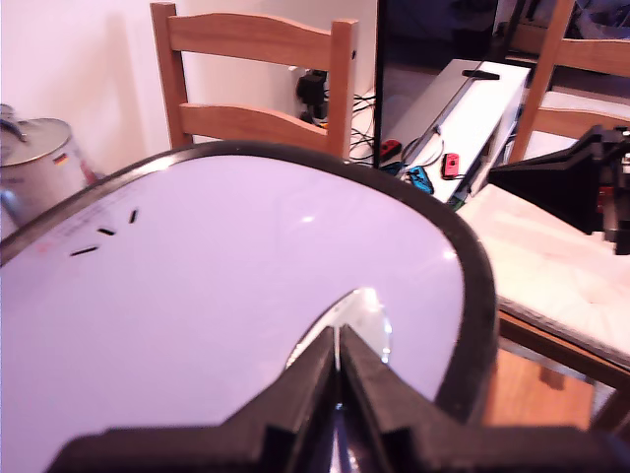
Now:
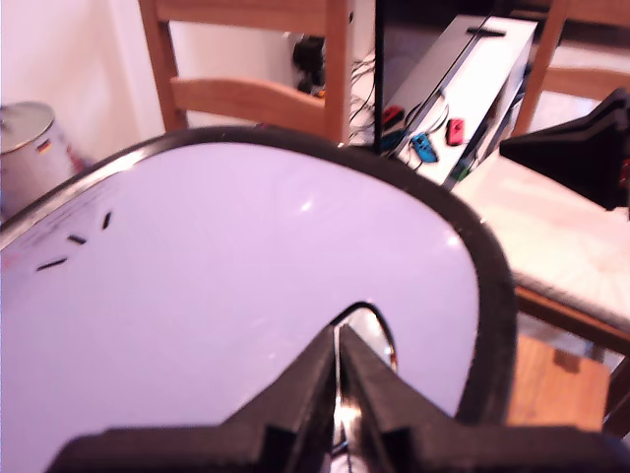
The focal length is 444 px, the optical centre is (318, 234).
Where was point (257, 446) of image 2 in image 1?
on the gripper
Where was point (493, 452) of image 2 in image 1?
on the gripper
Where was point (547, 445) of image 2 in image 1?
on the gripper
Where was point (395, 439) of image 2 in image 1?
on the gripper
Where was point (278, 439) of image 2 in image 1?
on the gripper
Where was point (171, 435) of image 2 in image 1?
on the gripper
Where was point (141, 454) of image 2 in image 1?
on the gripper
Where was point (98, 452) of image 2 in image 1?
on the gripper
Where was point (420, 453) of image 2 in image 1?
on the gripper
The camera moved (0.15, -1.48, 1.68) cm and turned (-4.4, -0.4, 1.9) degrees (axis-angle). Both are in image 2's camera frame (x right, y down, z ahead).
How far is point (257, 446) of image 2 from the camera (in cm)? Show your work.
In image 1: it moves with the camera, so can't triangulate
Depth ≈ 5.5 cm
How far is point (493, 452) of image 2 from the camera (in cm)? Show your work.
In image 1: it moves with the camera, so can't triangulate
Depth ≈ 5.2 cm
